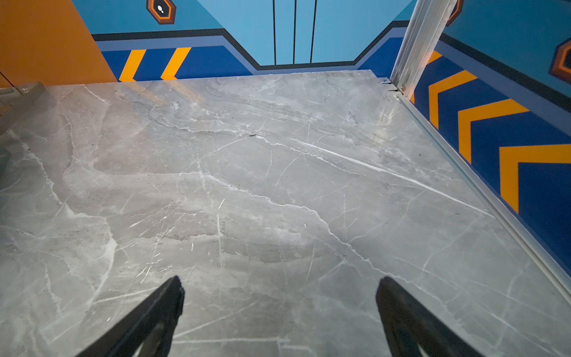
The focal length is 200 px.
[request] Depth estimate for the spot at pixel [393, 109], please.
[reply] About 0.324 m.
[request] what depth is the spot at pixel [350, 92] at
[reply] About 0.360 m.
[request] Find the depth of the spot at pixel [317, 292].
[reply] About 0.161 m.
